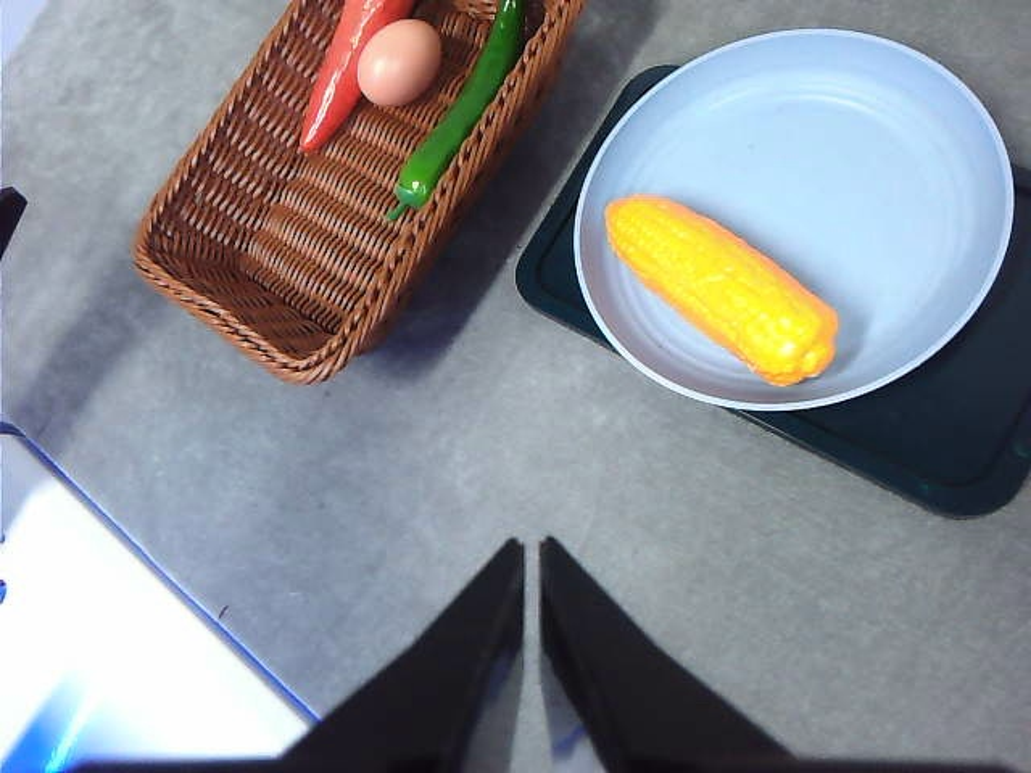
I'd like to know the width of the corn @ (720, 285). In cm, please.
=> 4.4 cm
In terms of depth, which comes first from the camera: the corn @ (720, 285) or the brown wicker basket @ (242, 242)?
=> It looks like the corn is nearer.
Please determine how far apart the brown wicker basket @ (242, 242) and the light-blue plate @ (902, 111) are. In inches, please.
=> That's roughly 15.9 in.
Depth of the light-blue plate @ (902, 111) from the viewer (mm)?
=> The depth is 357 mm.
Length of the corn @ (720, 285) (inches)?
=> It measures roughly 5.4 in.
